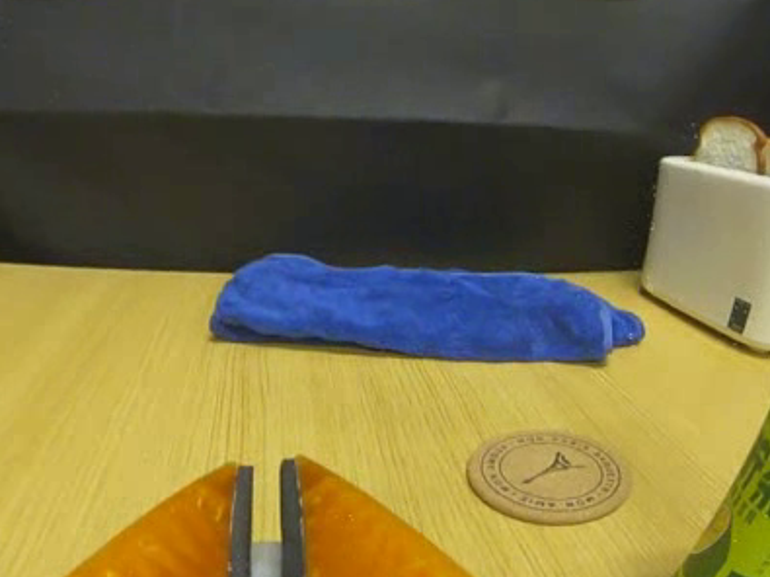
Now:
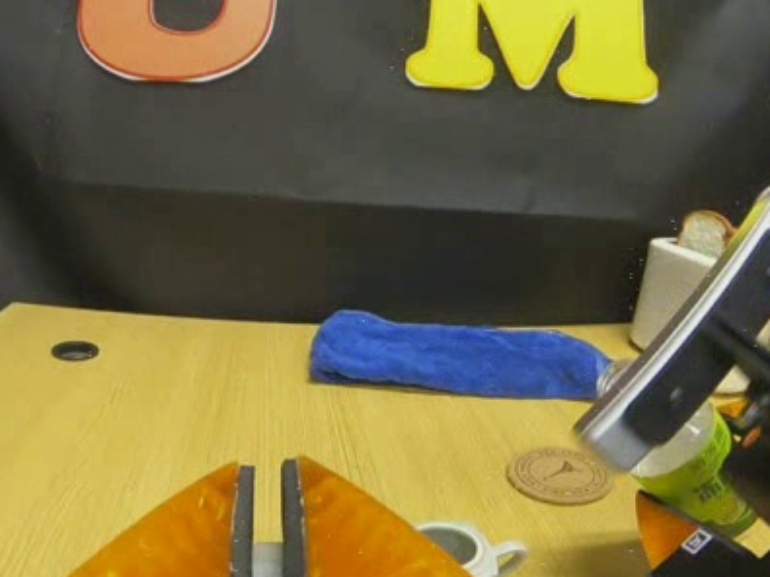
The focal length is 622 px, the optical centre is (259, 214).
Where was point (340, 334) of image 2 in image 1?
[258, 279]
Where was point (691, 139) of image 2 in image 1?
[697, 37]
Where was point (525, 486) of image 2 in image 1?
[496, 467]
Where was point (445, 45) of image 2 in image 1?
out of view
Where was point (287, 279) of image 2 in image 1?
[209, 218]
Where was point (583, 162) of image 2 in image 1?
[567, 63]
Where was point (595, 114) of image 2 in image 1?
[577, 5]
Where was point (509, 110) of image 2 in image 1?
[469, 2]
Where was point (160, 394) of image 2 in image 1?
[22, 352]
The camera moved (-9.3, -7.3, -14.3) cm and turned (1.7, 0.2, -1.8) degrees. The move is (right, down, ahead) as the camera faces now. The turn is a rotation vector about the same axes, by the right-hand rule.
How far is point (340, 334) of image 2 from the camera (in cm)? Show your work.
Match in image 1: (258, 279)
Lens distortion: too large to triangulate
Depth by eye ≈ 66.8 cm
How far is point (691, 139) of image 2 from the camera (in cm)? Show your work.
Match in image 1: (697, 37)
Lens distortion: too large to triangulate
Depth by eye ≈ 67.5 cm
